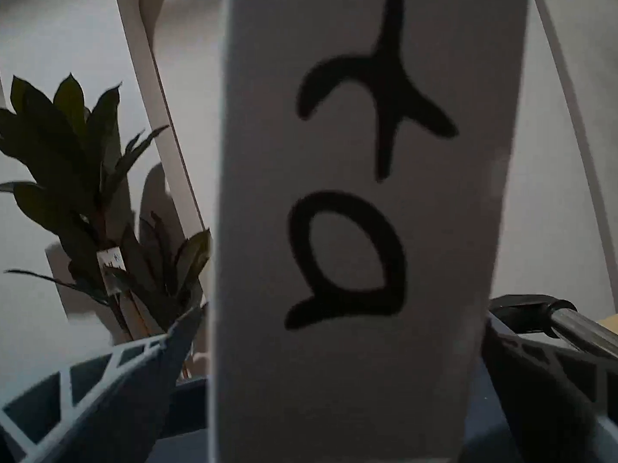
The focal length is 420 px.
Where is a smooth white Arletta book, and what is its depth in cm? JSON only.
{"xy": [365, 151], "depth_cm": 5.4}
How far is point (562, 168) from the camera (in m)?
1.301
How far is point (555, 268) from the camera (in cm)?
132.7
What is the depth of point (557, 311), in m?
0.331
